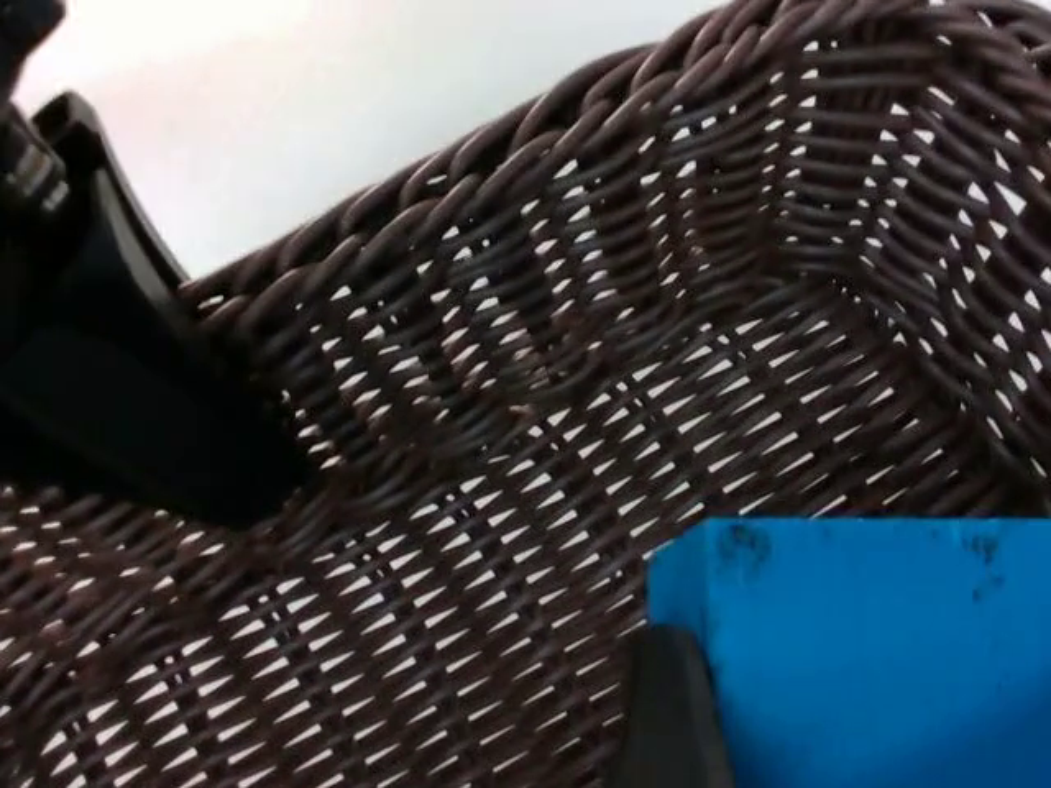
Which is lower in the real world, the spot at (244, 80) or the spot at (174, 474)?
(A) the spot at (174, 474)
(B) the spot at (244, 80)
B
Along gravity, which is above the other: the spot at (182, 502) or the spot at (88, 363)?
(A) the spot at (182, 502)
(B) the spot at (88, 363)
B
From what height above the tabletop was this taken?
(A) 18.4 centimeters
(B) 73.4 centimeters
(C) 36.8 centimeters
C
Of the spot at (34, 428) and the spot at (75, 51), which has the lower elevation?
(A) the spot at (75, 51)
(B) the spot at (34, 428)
A
